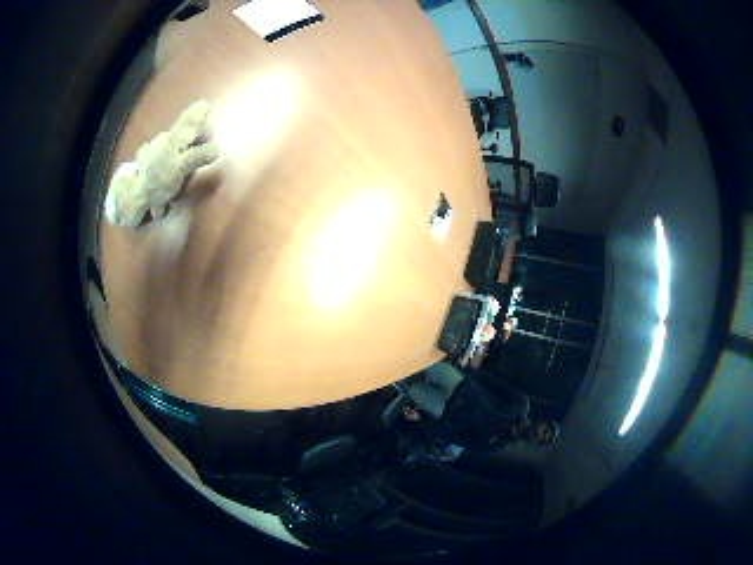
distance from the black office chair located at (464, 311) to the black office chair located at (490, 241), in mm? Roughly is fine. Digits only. 459
